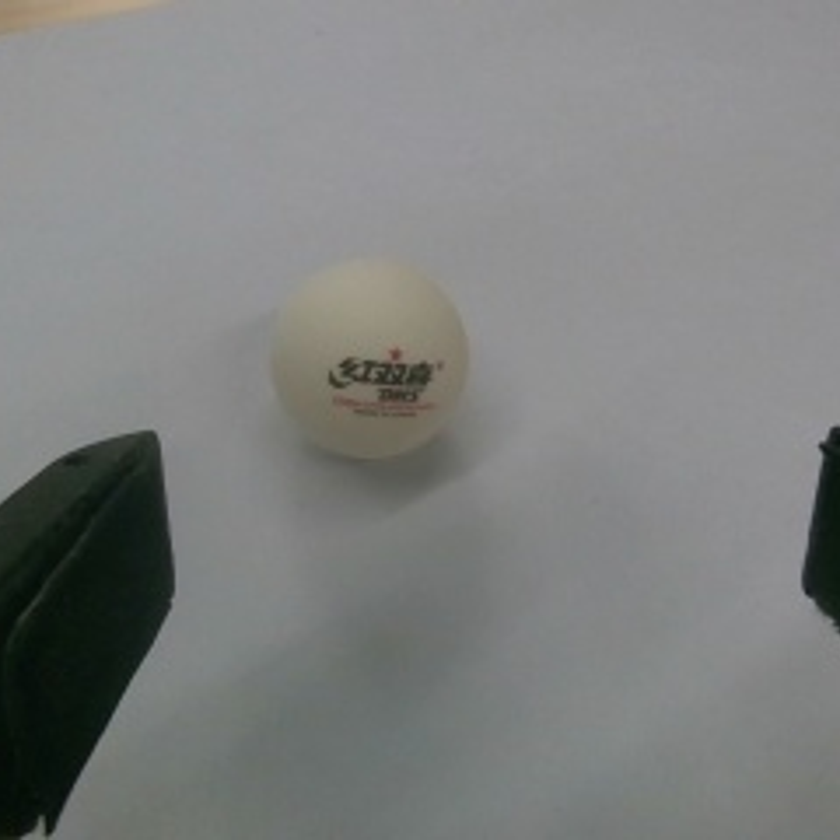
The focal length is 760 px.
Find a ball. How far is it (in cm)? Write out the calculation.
Position in the image: (372, 358)
Opposite edges: (271, 358), (467, 358)
Size in the image = 467 - 271 = 196 px
Physical size: about 3.7 cm
Depth = focal length * physical size / size in the image = 760 * 3.7 / 196 = 14.3 cm
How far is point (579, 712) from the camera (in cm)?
13.8
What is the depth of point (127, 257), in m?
0.193
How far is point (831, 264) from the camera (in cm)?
21.1
